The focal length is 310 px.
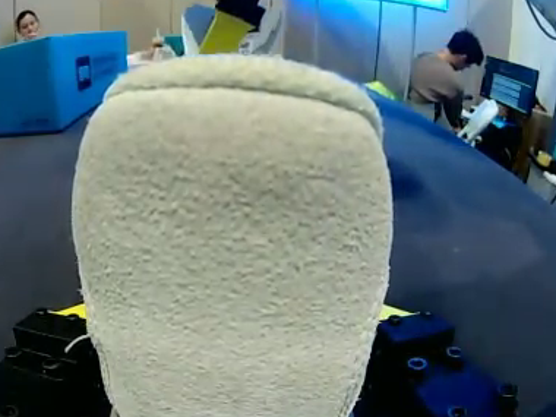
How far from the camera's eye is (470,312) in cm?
15.6

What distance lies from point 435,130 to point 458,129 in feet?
5.09

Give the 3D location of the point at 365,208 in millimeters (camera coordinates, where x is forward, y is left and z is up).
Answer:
(48, -14, 0)

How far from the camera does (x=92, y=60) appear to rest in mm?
423

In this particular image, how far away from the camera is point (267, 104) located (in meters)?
0.04

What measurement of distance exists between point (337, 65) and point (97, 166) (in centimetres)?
232.2

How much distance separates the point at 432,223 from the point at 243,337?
235 millimetres

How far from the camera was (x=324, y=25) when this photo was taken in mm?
1932

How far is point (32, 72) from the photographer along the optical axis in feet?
0.95

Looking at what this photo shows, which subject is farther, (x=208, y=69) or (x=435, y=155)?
(x=435, y=155)

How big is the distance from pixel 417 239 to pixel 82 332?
21.8 centimetres

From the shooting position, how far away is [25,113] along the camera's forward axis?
0.32 meters

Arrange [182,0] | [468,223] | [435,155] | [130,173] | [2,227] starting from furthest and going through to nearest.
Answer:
[182,0], [435,155], [468,223], [2,227], [130,173]

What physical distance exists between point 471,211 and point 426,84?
5.502 feet

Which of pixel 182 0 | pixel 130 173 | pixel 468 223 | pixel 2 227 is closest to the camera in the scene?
pixel 130 173

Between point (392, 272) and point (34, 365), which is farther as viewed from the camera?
point (392, 272)

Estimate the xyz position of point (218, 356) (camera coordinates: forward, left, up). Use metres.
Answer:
(0.046, 0.009, -0.025)

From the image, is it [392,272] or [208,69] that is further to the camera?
[392,272]

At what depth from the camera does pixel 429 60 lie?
1564mm

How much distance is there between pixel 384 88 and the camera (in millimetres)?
1832

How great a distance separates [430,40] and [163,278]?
8.207ft

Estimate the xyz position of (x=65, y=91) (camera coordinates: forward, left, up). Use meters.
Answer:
(0.345, 0.304, 0.165)

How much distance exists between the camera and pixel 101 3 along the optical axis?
1.89 metres
